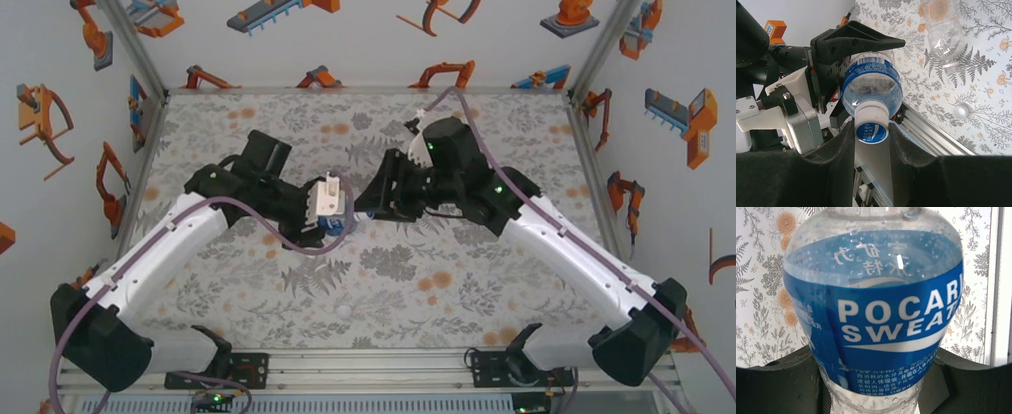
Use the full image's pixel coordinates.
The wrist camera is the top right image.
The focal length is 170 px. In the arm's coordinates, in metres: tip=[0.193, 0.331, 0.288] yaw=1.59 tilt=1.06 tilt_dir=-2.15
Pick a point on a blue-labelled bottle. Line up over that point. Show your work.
Blue-labelled bottle: pixel (873, 84)
Going straight down, the gripper lands at: (1005, 83)
Gap right in the picture ≈ -0.018 m
Gap up in the picture ≈ 0.030 m
Picture right, in the arm's axes = (cos(yaw), sin(yaw)) = (cos(1.59), sin(1.59)) = (-0.019, 1.000)
Picture up, in the arm's axes = (-sin(yaw), cos(yaw)) = (-1.000, -0.019)
Move = gap right · picture right + gap up · picture up = -0.018 · (-0.019, 1.000) + 0.030 · (-1.000, -0.019) = (-0.030, -0.019) m
Target = tip + move = (0.193, 0.331) + (-0.030, -0.019) = (0.163, 0.312) m
Length of the move = √((-0.030)² + (-0.019)²) = 0.036 m
Lined up already (within 0.02 m)? 0.036 ≥ 0.02, so no
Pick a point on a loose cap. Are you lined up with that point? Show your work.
Loose cap: pixel (960, 112)
Going straight down, the gripper lands at: (1005, 83)
Gap right in the picture ≈ -0.063 m
Gap up in the picture ≈ -0.077 m
Picture right, in the arm's axes = (cos(yaw), sin(yaw)) = (cos(1.59), sin(1.59)) = (-0.019, 1.000)
Picture up, in the arm's axes = (-sin(yaw), cos(yaw)) = (-1.000, -0.019)
Move = gap right · picture right + gap up · picture up = -0.063 · (-0.019, 1.000) + (-0.077) · (-1.000, -0.019) = (0.078, -0.062) m
Target = tip + move = (0.193, 0.331) + (0.078, -0.062) = (0.271, 0.269) m
Length of the move = √(0.078² + (-0.062)²) = 0.100 m
Lined up (within 0.02 m)? 0.100 ≥ 0.02, so no
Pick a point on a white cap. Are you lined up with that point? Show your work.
White cap: pixel (871, 126)
Going straight down, the gripper lands at: (1005, 83)
Gap right in the picture ≈ 0.012 m, ignoring height (the point only appears left of the landing spot because of the viewpoint)
Gap up in the picture ≈ 0.007 m, ignoring height (the point only appears below the landing spot because of the viewpoint)
Picture right, in the arm's axes = (cos(yaw), sin(yaw)) = (cos(1.59), sin(1.59)) = (-0.019, 1.000)
Picture up, in the arm's axes = (-sin(yaw), cos(yaw)) = (-1.000, -0.019)
Move = gap right · picture right + gap up · picture up = 0.012 · (-0.019, 1.000) + 0.007 · (-1.000, -0.019) = (-0.007, 0.012) m
Target = tip + move = (0.193, 0.331) + (-0.007, 0.012) = (0.186, 0.343) m
Length of the move = √((-0.007)² + 0.012²) = 0.014 m
Lined up (within 0.02 m)? 0.014 < 0.02, so yes
